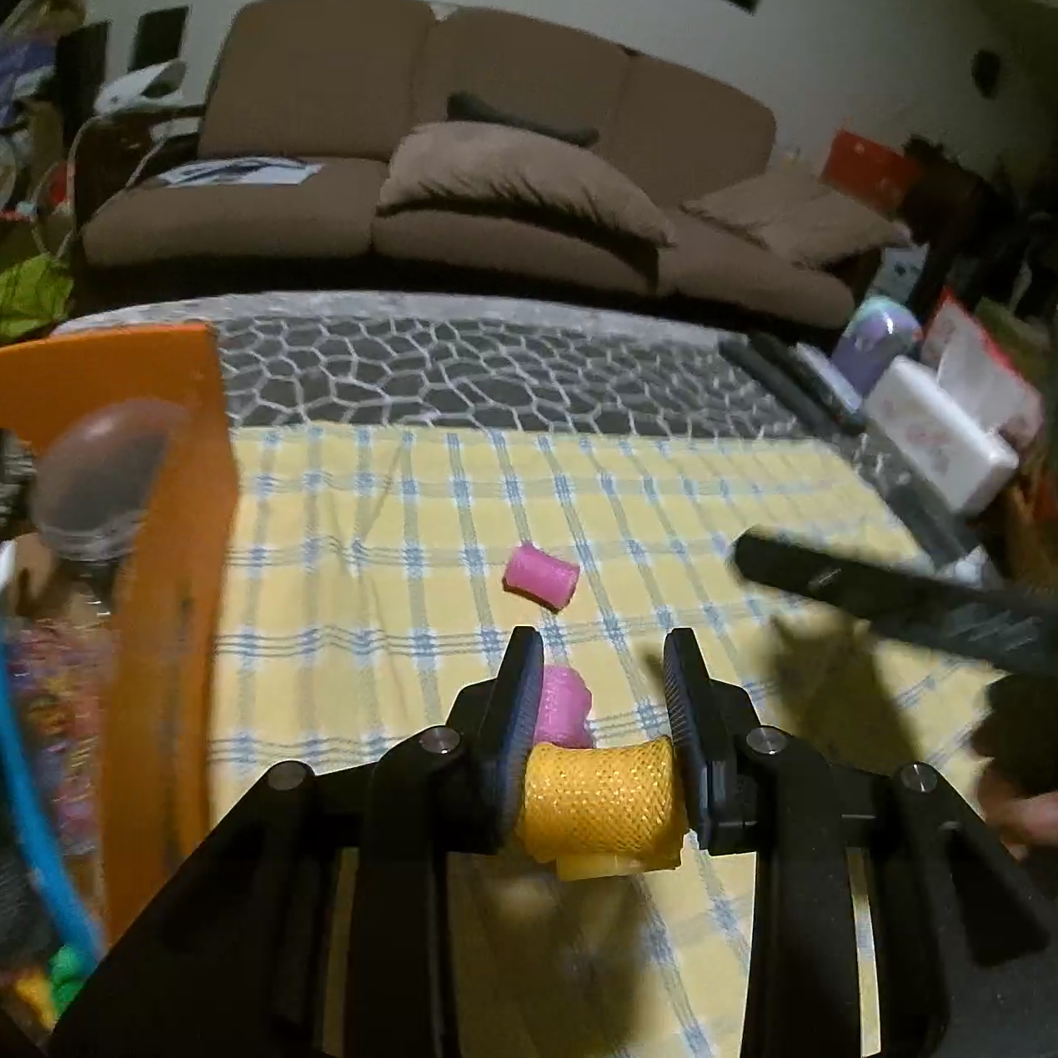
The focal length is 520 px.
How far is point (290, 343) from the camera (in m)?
0.321
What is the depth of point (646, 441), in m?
0.359
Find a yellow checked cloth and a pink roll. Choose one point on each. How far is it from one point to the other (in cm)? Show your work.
Yellow checked cloth: at (371, 544), depth ~ 22.6 cm
Pink roll: at (533, 574), depth ~ 22.9 cm
Difference across the image ~ 7.9 cm
Depth difference = 22.9 - 22.6 = 0.3 cm
Distance = sqrt(difference across the image**2 + depth difference**2) = sqrt(7.9**2 + 0.3**2) = 7.9 cm
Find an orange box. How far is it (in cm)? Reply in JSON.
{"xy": [167, 619], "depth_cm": 10.9}
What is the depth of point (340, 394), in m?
0.298
